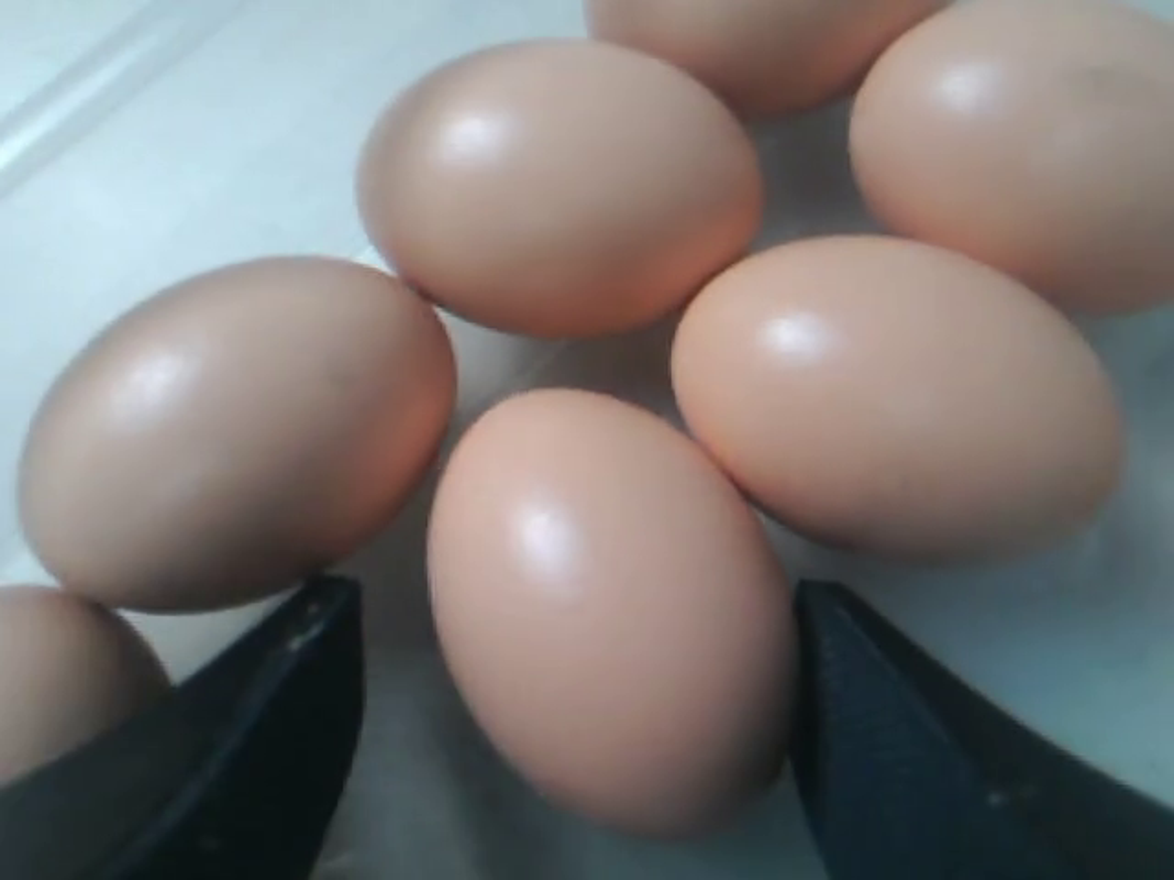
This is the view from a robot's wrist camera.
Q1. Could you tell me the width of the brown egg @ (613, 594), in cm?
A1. 5.5 cm

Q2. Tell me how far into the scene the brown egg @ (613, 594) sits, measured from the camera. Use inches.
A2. 4.1 in

